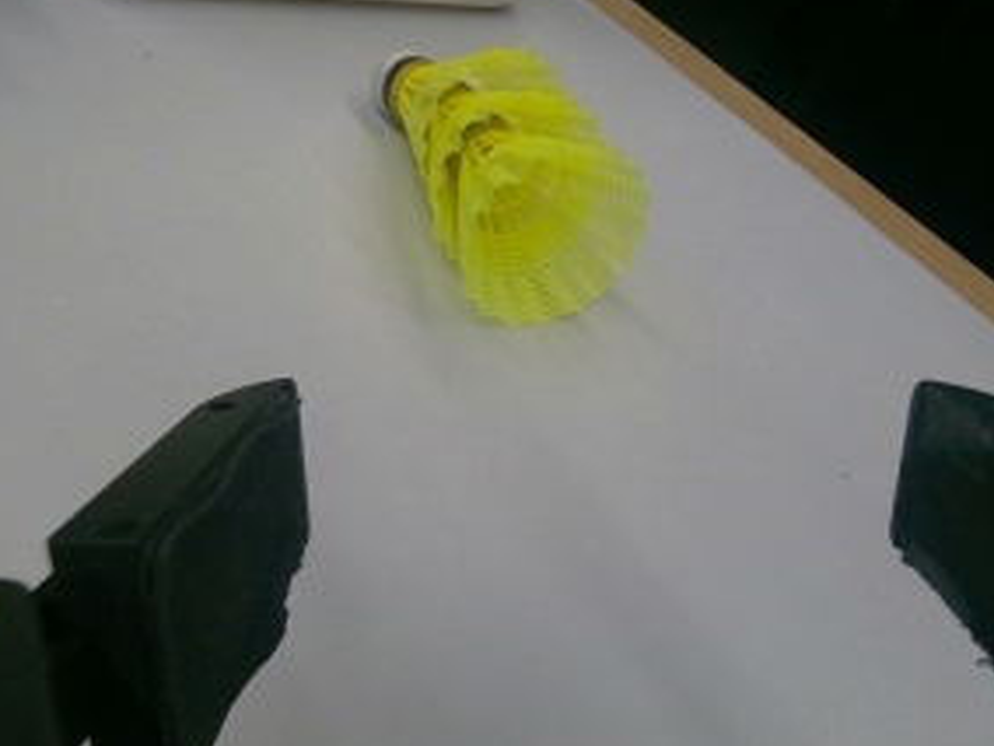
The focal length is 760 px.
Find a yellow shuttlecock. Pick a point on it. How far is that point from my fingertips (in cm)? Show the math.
Where the fingertips would meet: at (594, 415), depth: about 11.2 cm
Yellow shuttlecock: at (537, 194), depth: about 26.1 cm
Forward = object depth - fingertip depth = 26.1 - 11.2 = 14.9 cm
Right of the fingertips: about -0.8 cm
Down from the fingertips: about -6.7 cm
Total distance = sqrt(forward^2 + right^2 + down^2) = sqrt(14.9^2 + (-0.8)^2 + (-6.7)^2) = 16.4 cm
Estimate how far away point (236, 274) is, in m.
0.227
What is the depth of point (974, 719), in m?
0.208
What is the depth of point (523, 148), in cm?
23.8
